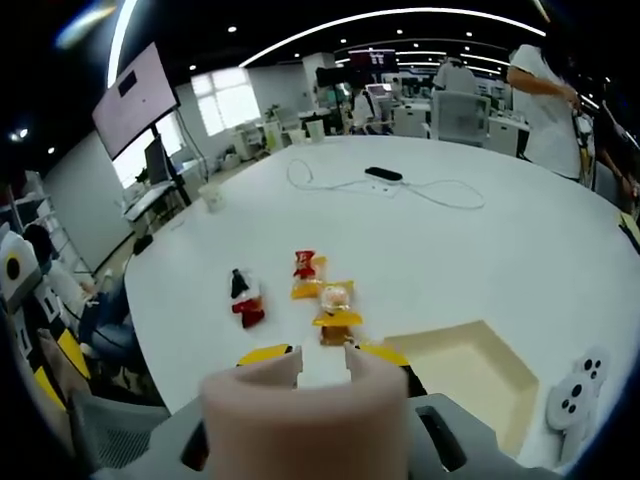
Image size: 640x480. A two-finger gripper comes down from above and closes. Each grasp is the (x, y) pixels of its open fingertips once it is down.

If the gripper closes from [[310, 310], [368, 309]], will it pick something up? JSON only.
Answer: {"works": true}

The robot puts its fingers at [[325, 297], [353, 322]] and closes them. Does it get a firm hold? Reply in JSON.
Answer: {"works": false, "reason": "finger_hits_object"}

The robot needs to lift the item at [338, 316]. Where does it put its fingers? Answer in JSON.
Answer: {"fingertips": [[317, 310], [360, 307]]}

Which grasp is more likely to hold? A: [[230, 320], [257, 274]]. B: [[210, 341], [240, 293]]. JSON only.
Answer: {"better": "A", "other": "finger_hits_object"}

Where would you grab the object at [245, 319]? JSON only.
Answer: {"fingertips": [[227, 299], [275, 289]]}

